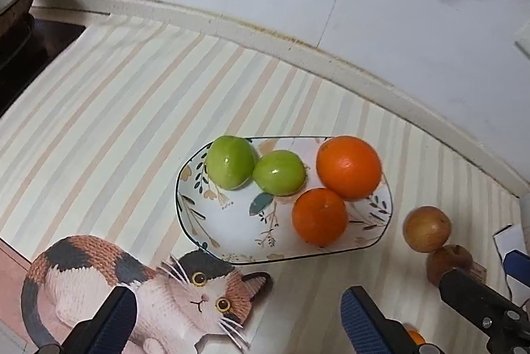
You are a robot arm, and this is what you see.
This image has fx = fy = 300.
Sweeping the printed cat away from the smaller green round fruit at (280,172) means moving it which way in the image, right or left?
left
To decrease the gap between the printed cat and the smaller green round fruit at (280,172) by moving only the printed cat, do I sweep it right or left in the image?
right
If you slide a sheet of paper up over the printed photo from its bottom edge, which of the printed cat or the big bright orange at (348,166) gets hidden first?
the printed cat
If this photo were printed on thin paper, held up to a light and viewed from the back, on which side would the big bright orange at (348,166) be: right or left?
left
